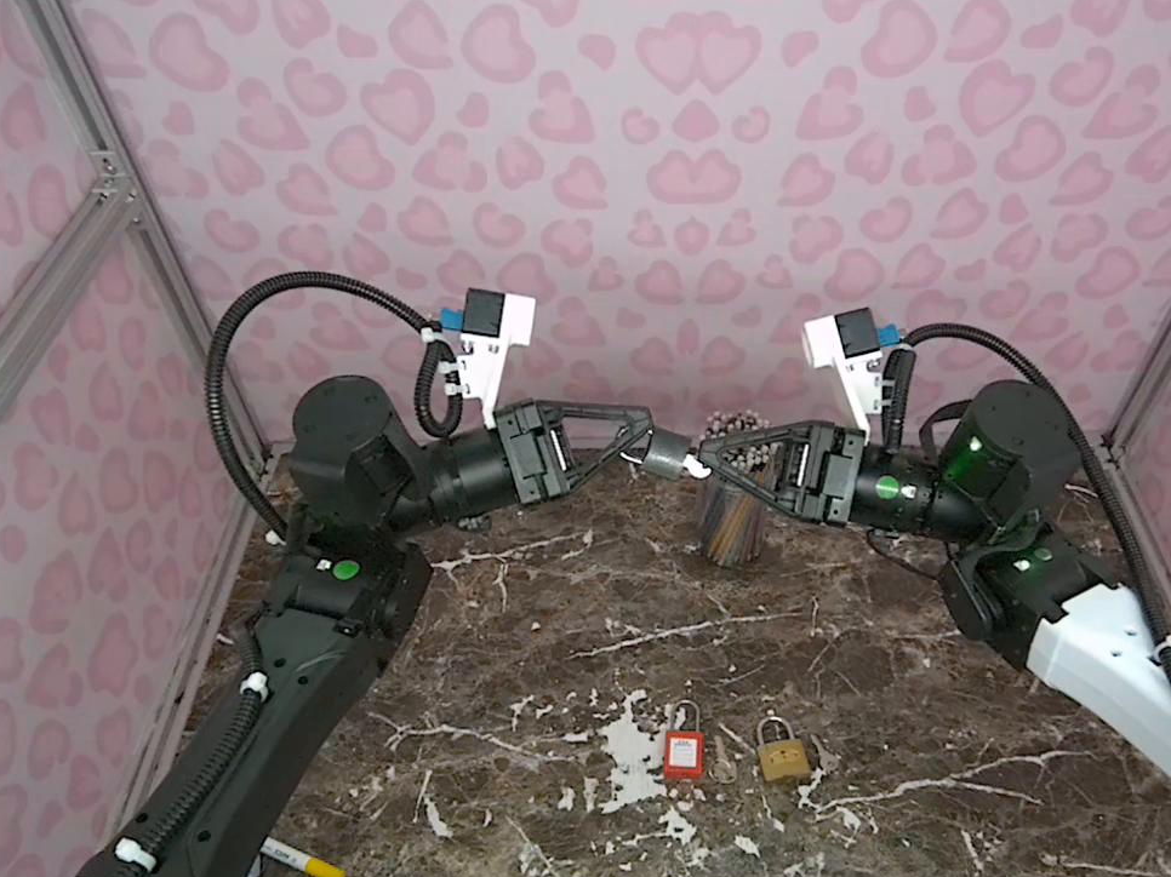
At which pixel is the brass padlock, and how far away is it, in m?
(783, 757), 0.929 m
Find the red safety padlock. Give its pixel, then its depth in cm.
(686, 755), 92.6 cm
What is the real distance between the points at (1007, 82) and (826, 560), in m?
0.547
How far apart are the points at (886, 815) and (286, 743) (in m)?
0.625
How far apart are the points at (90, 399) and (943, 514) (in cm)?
84.2
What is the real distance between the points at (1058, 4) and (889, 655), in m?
0.670
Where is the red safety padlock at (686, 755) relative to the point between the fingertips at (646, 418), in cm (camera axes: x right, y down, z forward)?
4.2, 31.0, 30.1
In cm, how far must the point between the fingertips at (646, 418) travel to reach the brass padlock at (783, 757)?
45.9
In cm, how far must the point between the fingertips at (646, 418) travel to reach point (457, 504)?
14.1
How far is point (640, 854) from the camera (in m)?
0.882
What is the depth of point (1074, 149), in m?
0.961
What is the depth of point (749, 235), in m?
1.036
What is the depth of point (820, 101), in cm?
92.6
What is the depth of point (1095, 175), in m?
0.979
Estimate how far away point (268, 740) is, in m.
0.475
